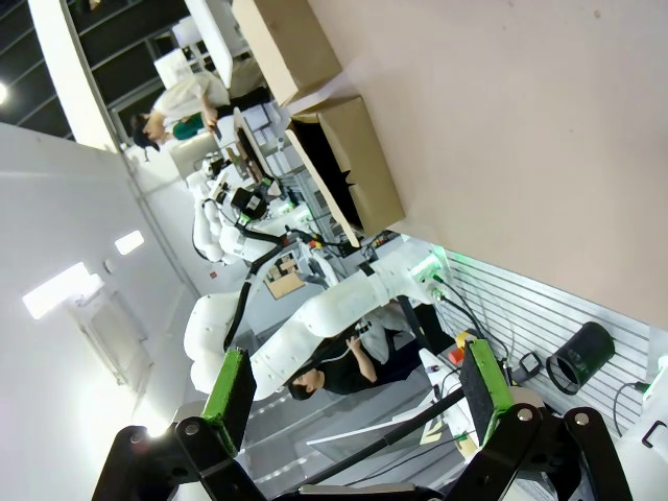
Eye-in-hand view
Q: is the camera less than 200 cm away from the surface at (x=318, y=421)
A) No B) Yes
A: A) No
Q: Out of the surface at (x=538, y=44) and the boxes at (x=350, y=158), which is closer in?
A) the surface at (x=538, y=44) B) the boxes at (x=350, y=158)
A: A) the surface at (x=538, y=44)
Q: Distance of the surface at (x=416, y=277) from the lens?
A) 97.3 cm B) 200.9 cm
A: A) 97.3 cm
